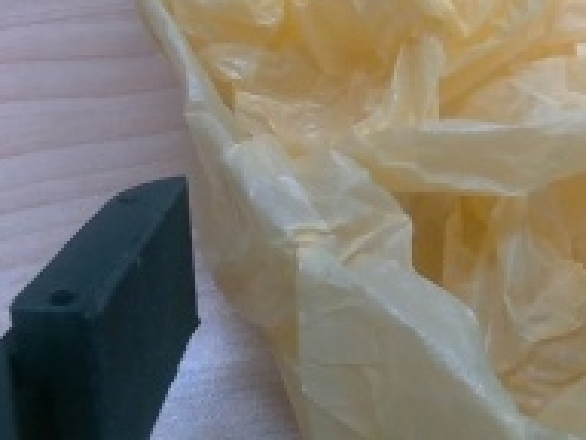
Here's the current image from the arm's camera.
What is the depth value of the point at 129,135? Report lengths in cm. Around 17.4 centimetres
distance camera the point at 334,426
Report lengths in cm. Around 8.4 centimetres
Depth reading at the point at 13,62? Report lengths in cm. Around 18.4 centimetres
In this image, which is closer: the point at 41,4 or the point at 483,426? The point at 483,426
